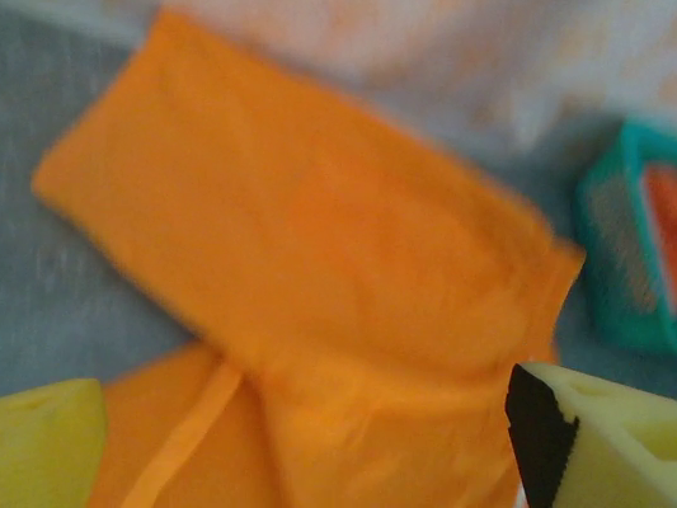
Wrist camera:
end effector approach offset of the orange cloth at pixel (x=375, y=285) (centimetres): 30.7
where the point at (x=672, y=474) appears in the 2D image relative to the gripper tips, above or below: below
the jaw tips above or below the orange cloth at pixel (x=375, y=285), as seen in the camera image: below
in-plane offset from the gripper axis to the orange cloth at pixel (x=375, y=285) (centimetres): right: 6.4; down: 19.0
